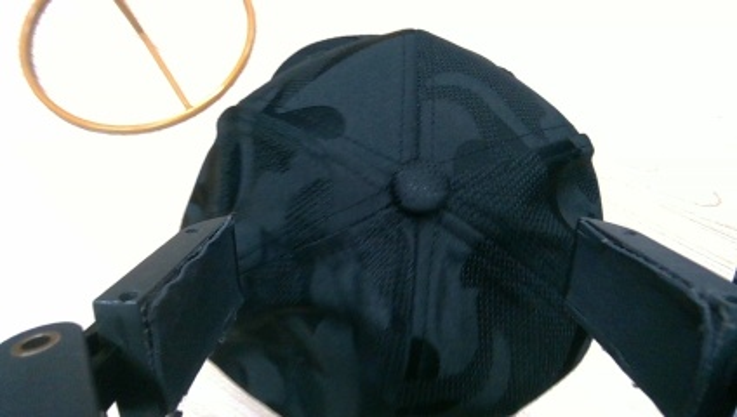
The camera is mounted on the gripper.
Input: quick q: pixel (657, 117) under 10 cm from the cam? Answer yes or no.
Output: No
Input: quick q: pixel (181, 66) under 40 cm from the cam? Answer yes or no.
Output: Yes
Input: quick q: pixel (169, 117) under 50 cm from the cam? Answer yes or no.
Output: Yes
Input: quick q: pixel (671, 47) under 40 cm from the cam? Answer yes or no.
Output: Yes
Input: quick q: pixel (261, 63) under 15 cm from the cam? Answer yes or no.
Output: No
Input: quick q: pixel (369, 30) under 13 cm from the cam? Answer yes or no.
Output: No
